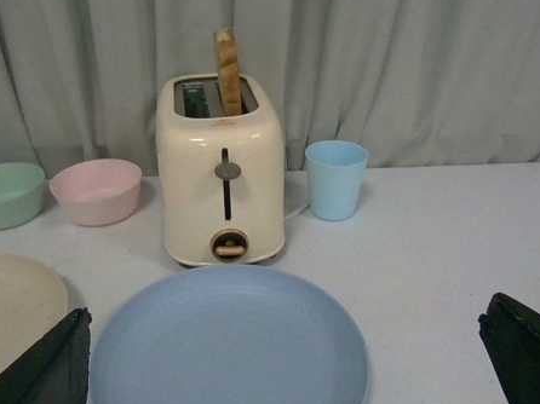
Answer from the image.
**What planar move lines the claw up with the blue plate at <228, 371>, no forward motion? Round it. Spell it out.**
Left by one centimetre and down by twenty-six centimetres

**How far ahead along the tool axis is the blue plate at <228, 371> from the TCP? Round it. Spell it out.**
Twenty centimetres

